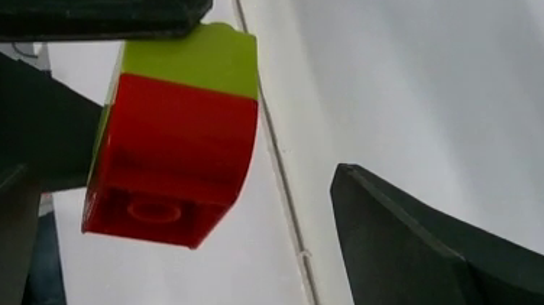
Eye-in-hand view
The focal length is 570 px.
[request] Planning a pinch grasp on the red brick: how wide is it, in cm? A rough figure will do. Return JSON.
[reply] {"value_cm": 3}
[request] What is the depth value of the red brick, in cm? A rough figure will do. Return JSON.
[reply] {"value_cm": 12}
